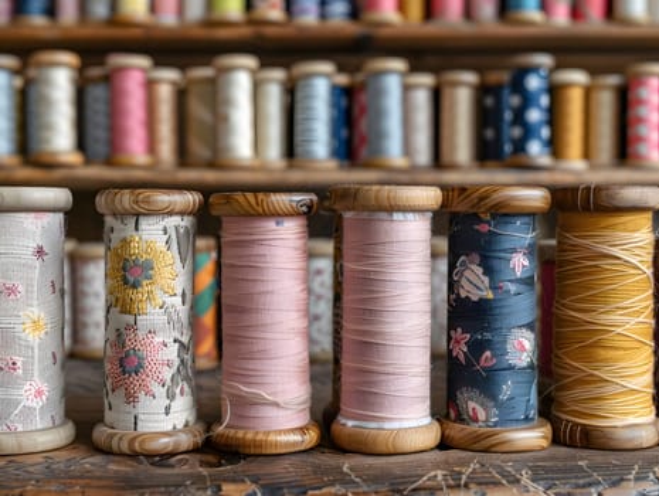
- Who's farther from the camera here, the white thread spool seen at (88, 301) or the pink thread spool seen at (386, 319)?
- The white thread spool
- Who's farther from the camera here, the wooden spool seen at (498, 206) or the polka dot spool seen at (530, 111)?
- The polka dot spool
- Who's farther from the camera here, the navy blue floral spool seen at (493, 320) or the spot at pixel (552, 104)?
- The spot at pixel (552, 104)
